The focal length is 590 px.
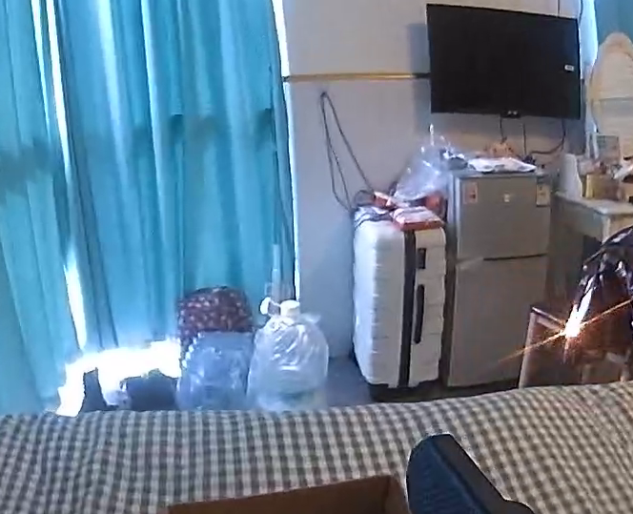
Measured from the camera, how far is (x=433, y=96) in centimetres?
223.9

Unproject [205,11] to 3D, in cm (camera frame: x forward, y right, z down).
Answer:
(219.1, -40.7, -99.0)

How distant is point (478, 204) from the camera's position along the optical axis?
2.03 meters

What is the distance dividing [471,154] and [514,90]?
36.6 cm

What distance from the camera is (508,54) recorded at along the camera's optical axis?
7.324 feet

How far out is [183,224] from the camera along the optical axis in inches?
95.06

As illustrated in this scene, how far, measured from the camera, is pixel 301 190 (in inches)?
91.80

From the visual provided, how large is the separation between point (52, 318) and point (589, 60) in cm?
248.2

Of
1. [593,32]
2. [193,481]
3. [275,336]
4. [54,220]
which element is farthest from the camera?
[593,32]

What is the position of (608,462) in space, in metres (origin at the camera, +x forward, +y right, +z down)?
(0.650, 0.388, 0.249)

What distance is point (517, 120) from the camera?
234.9 centimetres

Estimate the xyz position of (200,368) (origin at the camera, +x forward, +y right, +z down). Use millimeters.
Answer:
(2004, -400, 393)

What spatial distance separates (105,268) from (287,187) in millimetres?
835

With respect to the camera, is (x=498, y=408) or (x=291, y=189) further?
(x=291, y=189)

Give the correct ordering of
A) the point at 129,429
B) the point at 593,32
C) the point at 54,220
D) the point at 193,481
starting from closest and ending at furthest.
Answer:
1. the point at 193,481
2. the point at 129,429
3. the point at 54,220
4. the point at 593,32

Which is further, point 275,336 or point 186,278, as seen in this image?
point 186,278

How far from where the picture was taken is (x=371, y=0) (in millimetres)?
2180

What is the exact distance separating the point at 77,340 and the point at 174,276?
50.5 cm

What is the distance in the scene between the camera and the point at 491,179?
6.627ft

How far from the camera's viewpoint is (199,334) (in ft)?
7.40

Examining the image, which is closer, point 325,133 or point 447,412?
point 447,412

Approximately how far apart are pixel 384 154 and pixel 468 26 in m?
0.64

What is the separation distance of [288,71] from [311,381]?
118.8cm
